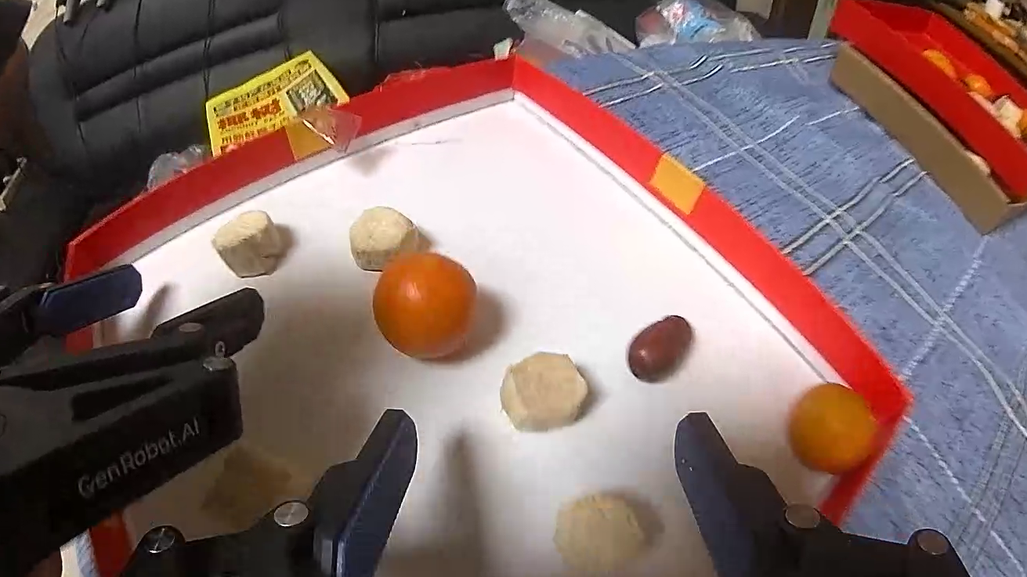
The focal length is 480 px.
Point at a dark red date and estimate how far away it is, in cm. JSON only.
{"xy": [658, 348], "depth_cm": 15.9}
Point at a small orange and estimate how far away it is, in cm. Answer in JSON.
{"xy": [833, 426], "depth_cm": 13.4}
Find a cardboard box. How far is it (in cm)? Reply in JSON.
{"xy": [911, 124], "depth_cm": 28.1}
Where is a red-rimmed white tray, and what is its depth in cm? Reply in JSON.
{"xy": [746, 232], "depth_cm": 18.5}
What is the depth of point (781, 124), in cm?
28.7
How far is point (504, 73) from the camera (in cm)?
25.4
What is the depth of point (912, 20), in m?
0.350
